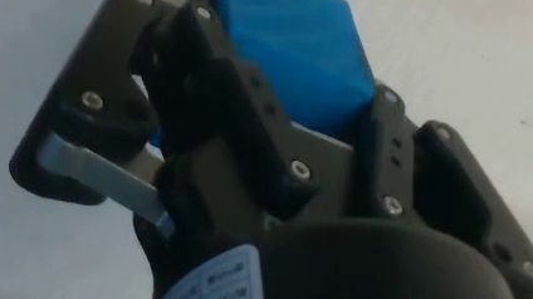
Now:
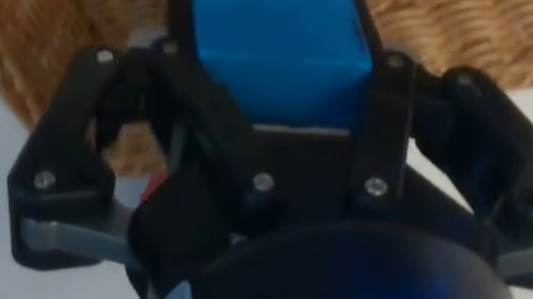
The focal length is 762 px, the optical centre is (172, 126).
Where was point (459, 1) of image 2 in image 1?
out of view
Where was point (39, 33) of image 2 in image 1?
out of view
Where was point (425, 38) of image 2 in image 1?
out of view
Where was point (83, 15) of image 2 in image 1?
out of view
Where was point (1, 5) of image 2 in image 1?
out of view
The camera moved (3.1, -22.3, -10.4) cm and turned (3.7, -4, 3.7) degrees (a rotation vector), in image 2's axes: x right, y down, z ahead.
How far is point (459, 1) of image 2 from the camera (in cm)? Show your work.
Same point in image 1: out of view, so can't triangulate
Depth by eye ~ 33.7 cm
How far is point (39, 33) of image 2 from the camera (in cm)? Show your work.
Same point in image 1: out of view, so can't triangulate
Depth by eye ~ 34.0 cm
